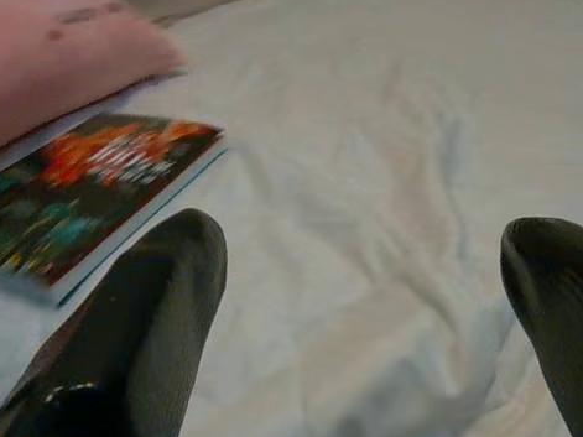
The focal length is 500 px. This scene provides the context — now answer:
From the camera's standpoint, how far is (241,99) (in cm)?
52.0

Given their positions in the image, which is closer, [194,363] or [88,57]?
[194,363]

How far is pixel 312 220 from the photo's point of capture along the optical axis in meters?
0.349

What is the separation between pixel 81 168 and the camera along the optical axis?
16.24 inches

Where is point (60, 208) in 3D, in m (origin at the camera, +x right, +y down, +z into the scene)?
(-0.166, -0.008, 0.370)

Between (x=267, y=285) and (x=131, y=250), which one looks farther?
(x=267, y=285)

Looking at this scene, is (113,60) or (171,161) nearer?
(171,161)

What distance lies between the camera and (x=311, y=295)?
0.295 m

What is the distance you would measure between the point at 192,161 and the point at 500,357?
0.271 m

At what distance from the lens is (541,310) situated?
0.084m

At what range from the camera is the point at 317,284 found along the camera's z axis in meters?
0.301

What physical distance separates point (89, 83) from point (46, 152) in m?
0.109

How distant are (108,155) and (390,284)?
0.265 m

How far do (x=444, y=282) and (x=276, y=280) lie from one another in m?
0.101

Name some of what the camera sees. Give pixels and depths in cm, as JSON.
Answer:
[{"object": "book", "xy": [67, 193], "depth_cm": 38.6}]

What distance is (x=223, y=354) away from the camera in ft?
0.891

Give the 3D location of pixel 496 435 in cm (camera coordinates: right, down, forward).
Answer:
(9.6, 10.2, 23.4)

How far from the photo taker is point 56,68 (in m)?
0.469
